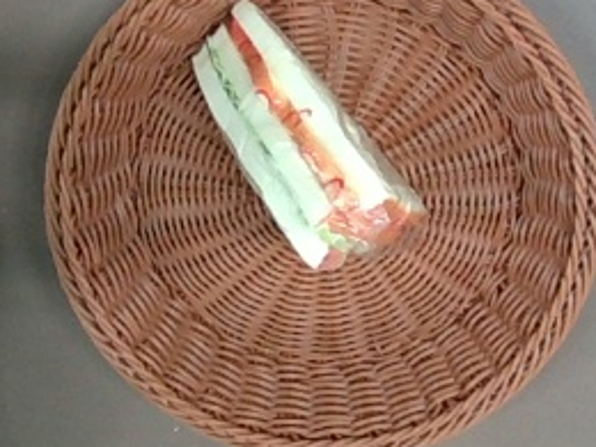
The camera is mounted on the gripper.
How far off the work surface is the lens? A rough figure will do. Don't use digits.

Fifty centimetres

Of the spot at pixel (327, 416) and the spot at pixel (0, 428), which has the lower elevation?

The spot at pixel (0, 428)

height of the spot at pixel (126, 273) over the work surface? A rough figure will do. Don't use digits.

Three centimetres

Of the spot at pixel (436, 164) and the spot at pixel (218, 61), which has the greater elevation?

The spot at pixel (218, 61)

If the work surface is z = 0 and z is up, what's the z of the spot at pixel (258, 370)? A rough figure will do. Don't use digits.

Two centimetres

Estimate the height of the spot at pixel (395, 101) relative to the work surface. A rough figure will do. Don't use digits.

Two centimetres

